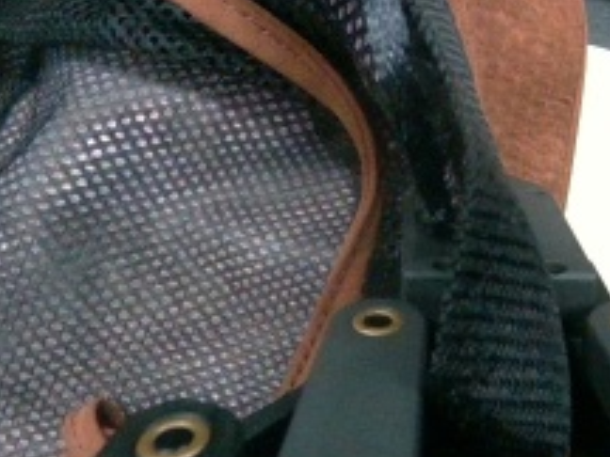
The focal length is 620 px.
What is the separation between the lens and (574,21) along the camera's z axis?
148 mm

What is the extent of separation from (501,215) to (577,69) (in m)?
0.095

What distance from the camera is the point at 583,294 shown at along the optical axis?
77mm

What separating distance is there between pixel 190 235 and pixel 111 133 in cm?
2.9

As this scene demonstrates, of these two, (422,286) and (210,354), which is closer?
(422,286)

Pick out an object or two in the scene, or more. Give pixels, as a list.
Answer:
- thin tan cord (292, 57)

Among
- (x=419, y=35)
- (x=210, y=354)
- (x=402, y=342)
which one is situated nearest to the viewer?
(x=402, y=342)

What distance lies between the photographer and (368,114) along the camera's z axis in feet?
0.402

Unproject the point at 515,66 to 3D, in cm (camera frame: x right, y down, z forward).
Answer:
(4.9, -3.8, 13.7)

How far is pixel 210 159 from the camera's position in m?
0.149

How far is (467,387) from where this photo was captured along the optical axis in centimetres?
6.7

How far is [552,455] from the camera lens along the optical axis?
6.6 cm

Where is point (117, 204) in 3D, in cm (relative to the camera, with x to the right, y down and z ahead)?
(-3.9, -0.5, 13.9)

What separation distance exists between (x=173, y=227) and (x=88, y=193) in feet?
0.060

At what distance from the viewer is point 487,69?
0.431 ft

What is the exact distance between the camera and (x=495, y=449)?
0.067 metres

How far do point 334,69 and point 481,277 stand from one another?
71 millimetres

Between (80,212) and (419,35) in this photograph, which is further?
(80,212)
